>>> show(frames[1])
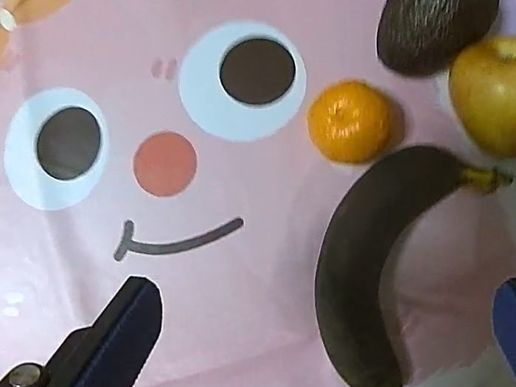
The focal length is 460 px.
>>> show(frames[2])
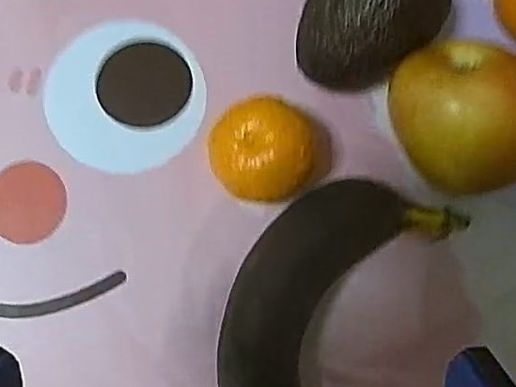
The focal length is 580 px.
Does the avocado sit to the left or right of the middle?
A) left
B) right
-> B
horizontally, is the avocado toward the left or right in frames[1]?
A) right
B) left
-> A
